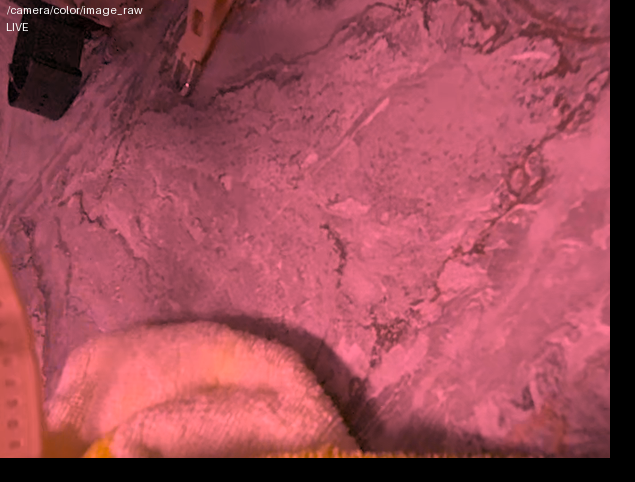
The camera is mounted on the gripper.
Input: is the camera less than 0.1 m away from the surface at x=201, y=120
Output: Nope
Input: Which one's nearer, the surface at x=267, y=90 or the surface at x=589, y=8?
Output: surface at x=589, y=8
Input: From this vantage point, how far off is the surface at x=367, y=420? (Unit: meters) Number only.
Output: 0.135
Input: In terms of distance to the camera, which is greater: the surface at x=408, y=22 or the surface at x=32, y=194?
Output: surface at x=32, y=194
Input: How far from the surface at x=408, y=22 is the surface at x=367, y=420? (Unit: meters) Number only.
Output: 0.102
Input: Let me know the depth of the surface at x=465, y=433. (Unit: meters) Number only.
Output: 0.115
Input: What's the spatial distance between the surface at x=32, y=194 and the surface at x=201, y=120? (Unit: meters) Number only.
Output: 0.157
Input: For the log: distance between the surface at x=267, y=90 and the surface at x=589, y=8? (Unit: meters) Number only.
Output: 0.114
